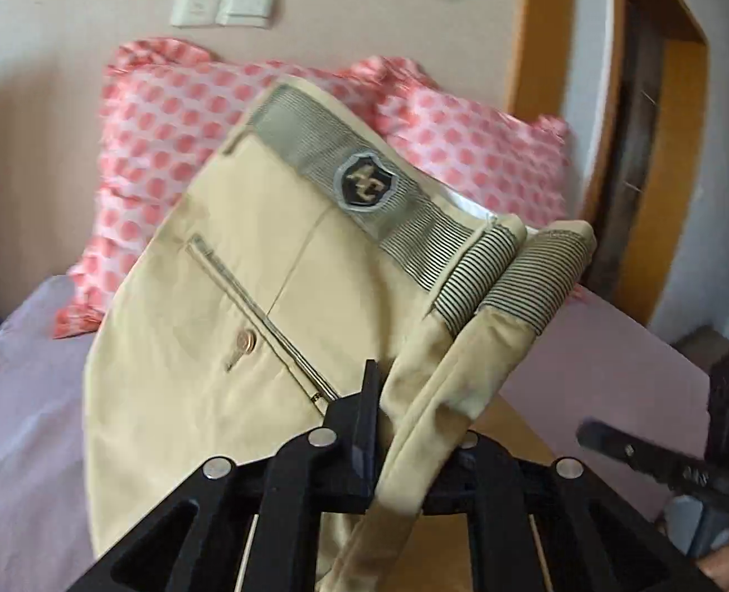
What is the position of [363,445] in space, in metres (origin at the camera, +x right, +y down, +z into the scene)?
(-0.001, 0.036, 0.078)

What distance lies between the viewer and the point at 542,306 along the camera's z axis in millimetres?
79

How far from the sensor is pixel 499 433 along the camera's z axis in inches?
9.66

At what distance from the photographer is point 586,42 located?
57.2cm

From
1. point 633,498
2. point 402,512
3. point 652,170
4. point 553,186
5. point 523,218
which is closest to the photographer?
point 402,512

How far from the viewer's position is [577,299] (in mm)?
624

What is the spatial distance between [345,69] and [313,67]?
0.058 m

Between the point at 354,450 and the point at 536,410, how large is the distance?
0.984ft

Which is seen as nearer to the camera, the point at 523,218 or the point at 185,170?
the point at 185,170

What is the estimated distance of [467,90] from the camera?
58.9 cm

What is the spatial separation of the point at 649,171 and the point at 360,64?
169.3cm

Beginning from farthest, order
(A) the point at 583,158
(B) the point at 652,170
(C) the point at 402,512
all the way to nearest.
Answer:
(B) the point at 652,170 → (A) the point at 583,158 → (C) the point at 402,512

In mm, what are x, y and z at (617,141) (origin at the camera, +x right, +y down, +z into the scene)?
(1220, -765, 1209)

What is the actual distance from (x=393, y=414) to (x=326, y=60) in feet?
1.979

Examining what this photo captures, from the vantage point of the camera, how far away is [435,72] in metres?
0.554

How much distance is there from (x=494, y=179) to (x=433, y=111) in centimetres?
15.5

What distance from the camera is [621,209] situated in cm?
136.1

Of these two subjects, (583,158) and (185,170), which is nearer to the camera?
(185,170)

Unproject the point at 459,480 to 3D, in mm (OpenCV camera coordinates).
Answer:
(21, 44, 70)

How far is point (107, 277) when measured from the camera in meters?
0.353

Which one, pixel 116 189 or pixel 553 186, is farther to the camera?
pixel 553 186

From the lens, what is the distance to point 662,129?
1103mm

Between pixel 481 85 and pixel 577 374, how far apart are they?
59.2cm
